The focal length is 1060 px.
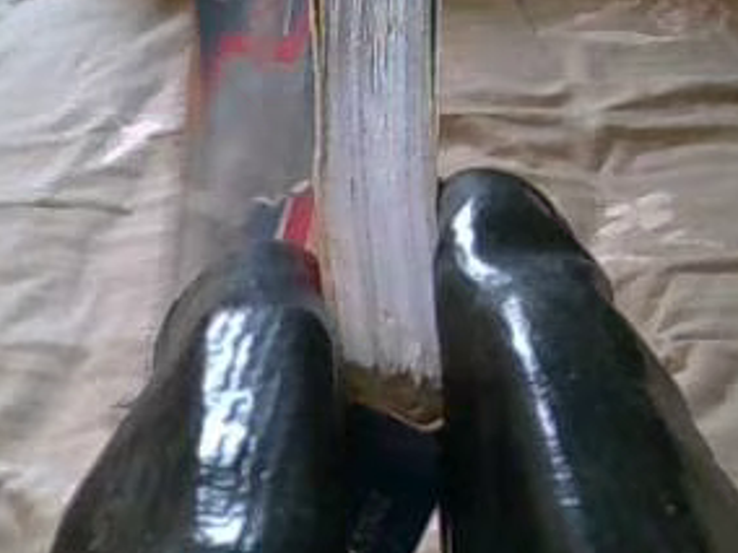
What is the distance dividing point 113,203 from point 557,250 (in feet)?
1.934

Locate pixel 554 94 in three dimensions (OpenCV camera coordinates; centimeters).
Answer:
(12.2, -11.9, 70.7)

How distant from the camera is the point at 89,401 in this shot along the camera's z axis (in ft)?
1.630

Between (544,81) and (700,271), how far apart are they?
0.213 metres

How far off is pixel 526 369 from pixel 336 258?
1.9 cm

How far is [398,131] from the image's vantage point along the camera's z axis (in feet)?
0.284

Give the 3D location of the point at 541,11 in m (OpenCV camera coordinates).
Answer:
(0.127, -0.197, 0.801)

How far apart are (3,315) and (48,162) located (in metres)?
0.158

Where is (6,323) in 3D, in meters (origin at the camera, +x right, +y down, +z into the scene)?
(-0.194, 0.025, 0.549)

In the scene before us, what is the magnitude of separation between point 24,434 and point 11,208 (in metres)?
0.207

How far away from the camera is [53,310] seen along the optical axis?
55.9 cm

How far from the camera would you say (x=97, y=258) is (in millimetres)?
596

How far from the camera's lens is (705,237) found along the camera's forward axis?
583 millimetres

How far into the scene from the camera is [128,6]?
857 mm

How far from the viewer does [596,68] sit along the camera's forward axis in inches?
28.82

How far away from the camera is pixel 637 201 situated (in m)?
0.617

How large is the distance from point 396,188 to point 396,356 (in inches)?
0.60

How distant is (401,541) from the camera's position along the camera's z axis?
0.261 ft
